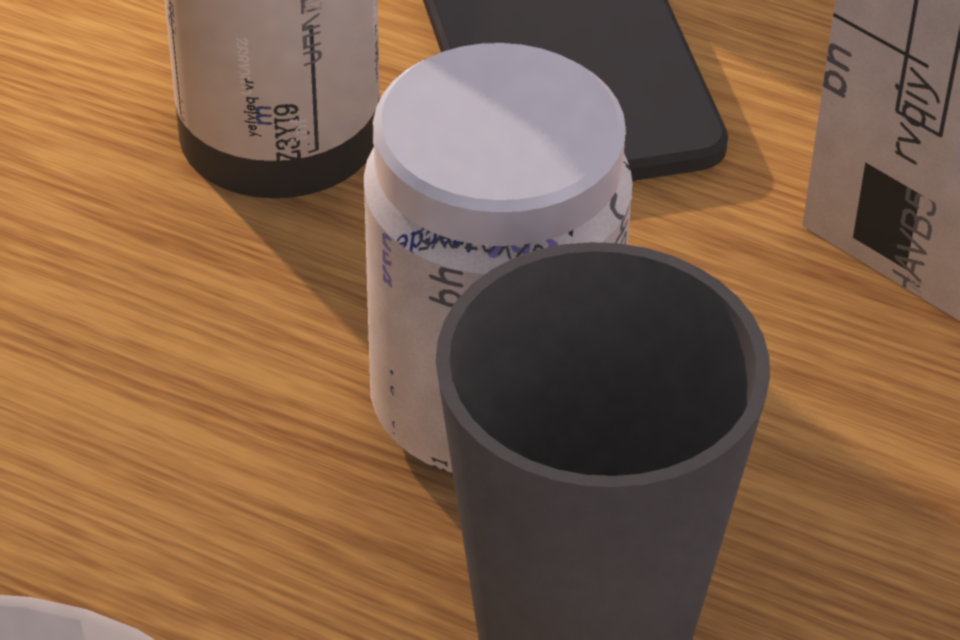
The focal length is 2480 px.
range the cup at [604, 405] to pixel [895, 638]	0.098 m.
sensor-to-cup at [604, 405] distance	0.590 m.
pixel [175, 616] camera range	0.618 m.
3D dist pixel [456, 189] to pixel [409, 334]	0.051 m.
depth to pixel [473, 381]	0.562 m.
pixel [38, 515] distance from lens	0.640 m.
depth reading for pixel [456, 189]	0.580 m.
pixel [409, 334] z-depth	0.615 m.
